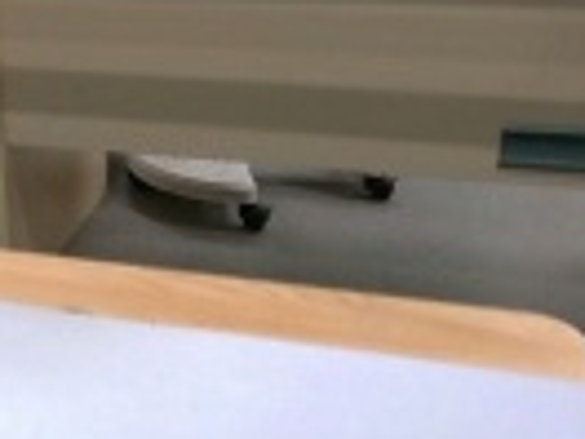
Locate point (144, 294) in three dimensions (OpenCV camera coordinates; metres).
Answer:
(-0.081, 0.041, 0.521)

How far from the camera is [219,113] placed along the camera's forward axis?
1509mm

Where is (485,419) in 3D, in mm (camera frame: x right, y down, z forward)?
(70, 76, 396)

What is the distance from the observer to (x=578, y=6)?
1.38 m

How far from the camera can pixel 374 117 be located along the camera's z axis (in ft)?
4.87

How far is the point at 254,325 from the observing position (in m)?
0.50

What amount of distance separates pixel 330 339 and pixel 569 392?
117 mm

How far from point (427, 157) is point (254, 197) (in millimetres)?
631

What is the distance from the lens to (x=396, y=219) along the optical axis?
216.8 centimetres

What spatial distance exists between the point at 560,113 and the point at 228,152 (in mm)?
475

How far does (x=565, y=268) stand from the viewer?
6.600 feet

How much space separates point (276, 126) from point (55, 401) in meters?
1.15

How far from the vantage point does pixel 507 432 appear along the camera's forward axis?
1.277 feet

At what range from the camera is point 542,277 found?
6.446 ft

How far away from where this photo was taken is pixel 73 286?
526mm

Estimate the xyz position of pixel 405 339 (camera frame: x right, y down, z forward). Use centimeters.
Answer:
(5.2, 5.8, 49.8)
